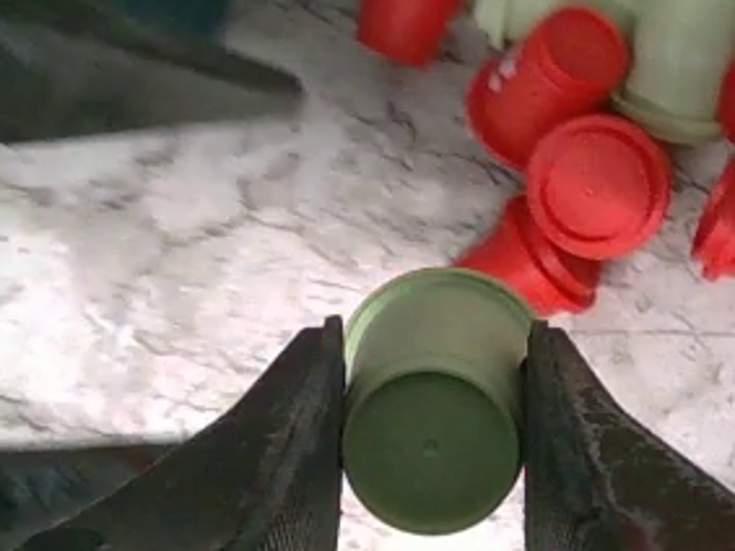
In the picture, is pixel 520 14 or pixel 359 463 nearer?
pixel 359 463

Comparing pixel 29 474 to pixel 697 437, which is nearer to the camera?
pixel 29 474

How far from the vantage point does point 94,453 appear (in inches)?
6.61

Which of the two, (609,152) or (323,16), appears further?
(323,16)

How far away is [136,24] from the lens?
0.191m

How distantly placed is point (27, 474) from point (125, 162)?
21.0 cm

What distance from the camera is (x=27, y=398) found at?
0.369 meters

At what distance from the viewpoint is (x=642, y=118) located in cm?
25.5

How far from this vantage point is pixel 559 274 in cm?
26.3

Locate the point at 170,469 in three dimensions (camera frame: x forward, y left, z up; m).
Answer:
(0.094, 0.018, -0.017)

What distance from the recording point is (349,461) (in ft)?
0.462

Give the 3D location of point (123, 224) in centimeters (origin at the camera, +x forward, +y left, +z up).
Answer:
(35.5, 8.2, 1.8)

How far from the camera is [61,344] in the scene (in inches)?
14.32

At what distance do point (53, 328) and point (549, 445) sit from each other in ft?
0.959

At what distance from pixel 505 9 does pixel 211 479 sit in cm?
20.6

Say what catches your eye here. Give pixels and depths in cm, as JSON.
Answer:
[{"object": "green capsule", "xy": [437, 401], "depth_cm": 13.7}]

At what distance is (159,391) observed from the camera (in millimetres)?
348

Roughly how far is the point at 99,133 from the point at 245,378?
0.131m
